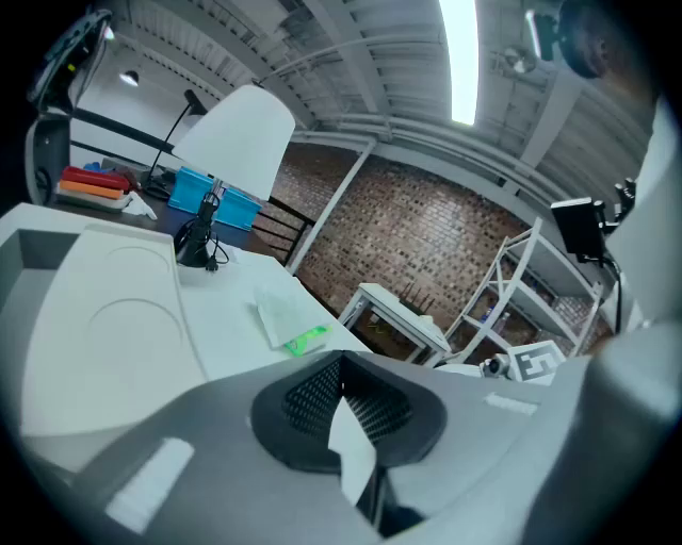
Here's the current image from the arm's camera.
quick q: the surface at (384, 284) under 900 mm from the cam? No
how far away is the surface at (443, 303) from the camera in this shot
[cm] Approx. 159.0 cm
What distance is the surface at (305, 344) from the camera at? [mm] Approx. 253 mm
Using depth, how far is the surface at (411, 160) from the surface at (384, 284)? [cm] Approx. 175.5 cm
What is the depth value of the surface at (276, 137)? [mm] Approx. 224 mm
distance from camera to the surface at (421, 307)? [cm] Approx. 169.9 cm
